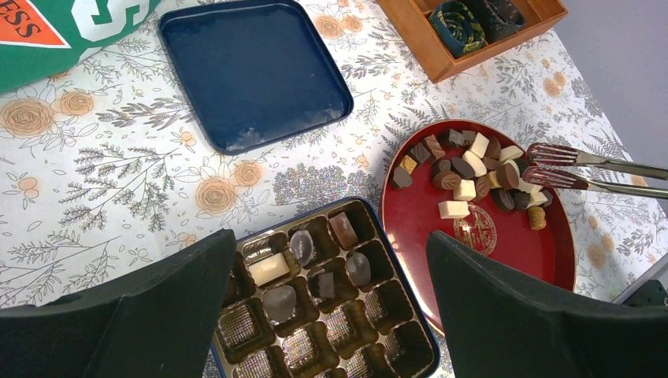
fingertip advance needed to reach the cream-white chocolate seen at (x=453, y=209) (m) = 0.18
side shift to align with the blue-rimmed box seen at (x=355, y=334) (m) = right 0.02
tool tip to the red plate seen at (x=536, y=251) (m) = 0.44
remaining stroke from fingertips to the blue-rimmed box seen at (x=355, y=334) (m) = 0.03
end effector lateral offset to the cream-white chocolate seen at (x=453, y=209) (m) = right 0.15
